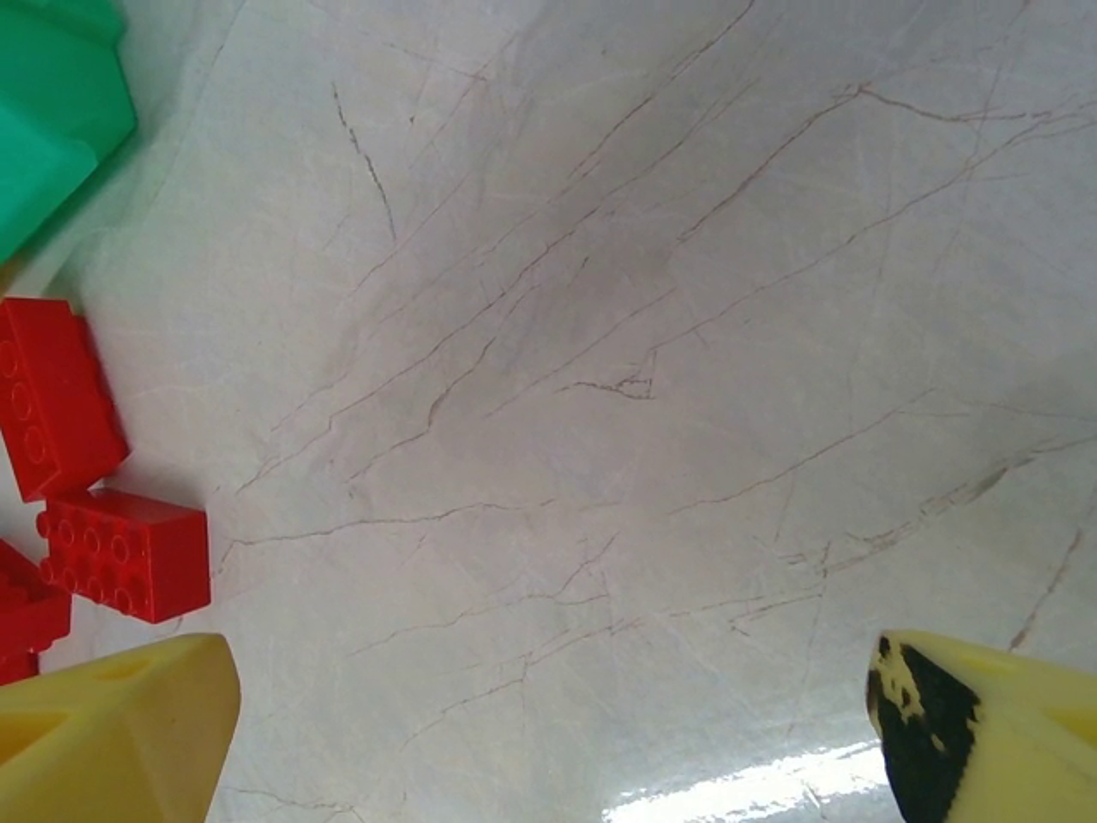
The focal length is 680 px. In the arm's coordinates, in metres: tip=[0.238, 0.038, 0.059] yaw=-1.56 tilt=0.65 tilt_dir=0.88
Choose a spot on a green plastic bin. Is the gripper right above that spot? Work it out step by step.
Green plastic bin: at (65, 110)
Going straight down, the gripper lands at: (674, 573)
Error right in the picture ~ -0.169 m
Error up in the picture ~ 0.118 m
Picture right, in the arm's axes = (cos(yaw), sin(yaw)) = (cos(-1.56), sin(-1.56)) = (0.011, -1.000)
Picture up, in the arm's axes = (-sin(yaw), cos(yaw)) = (1.000, 0.011)
Move = error right * picture right + error up * picture up = -0.169 * (0.011, -1.000) + 0.118 * (1.000, 0.011) = (0.116, 0.170) m
Goal = tip + move = (0.238, 0.038) + (0.116, 0.170) = (0.354, 0.208) m
Distance to move = sqrt(0.116**2 + 0.170**2) = 0.206 m
Lined up (within 0.02 m)? 0.206 >= 0.02, so no
